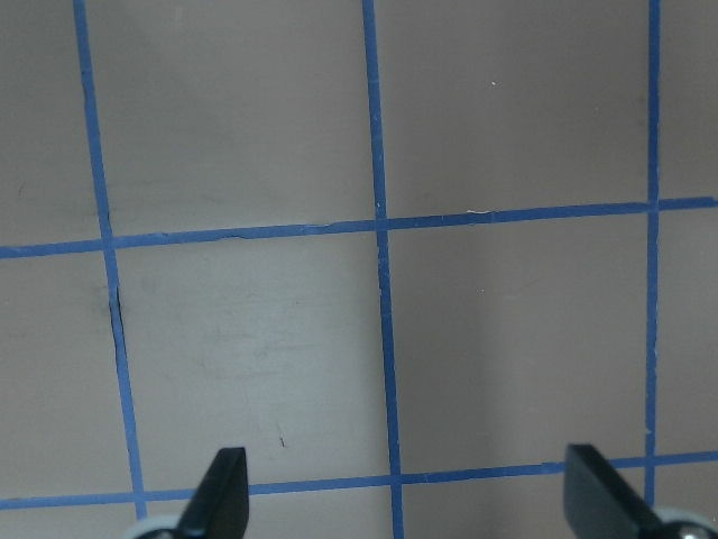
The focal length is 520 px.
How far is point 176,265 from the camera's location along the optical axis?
0.459 m

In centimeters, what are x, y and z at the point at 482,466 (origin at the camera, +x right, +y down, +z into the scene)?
(11.2, 18.6, 48.7)

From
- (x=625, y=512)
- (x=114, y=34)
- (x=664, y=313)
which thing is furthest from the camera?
(x=664, y=313)

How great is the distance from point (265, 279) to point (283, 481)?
0.192 meters

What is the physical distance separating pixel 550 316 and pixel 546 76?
0.686ft

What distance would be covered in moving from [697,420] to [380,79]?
0.428 m

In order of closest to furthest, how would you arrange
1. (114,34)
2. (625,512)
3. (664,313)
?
(625,512) < (114,34) < (664,313)

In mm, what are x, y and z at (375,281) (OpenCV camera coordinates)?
(10, 11, 464)

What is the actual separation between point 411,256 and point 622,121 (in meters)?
0.217

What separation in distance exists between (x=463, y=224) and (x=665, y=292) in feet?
0.640

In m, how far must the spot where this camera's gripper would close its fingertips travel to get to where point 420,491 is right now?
0.364

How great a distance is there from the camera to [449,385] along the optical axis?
18.77 inches

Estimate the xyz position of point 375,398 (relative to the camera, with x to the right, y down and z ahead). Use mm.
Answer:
(10, 119, 477)

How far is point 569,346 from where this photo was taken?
0.474m

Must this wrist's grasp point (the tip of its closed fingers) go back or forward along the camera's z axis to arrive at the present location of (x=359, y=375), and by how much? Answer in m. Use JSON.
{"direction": "forward", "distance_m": 0.314}

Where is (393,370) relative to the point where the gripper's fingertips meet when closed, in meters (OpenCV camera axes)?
(0.015, 0.034, 0.314)

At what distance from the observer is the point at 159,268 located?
18.09 inches

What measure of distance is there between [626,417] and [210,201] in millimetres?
428

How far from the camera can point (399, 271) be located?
0.463 meters

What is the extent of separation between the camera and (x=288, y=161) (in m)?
0.450

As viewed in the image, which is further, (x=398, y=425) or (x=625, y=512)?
(x=398, y=425)

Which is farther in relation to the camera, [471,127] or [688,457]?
[688,457]

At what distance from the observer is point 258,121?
44.5 centimetres

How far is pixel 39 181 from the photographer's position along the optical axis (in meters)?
0.448

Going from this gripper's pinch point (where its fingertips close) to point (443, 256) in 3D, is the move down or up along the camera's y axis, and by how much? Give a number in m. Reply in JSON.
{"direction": "up", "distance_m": 0.069}

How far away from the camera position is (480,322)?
0.470 m

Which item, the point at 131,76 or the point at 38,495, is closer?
the point at 131,76
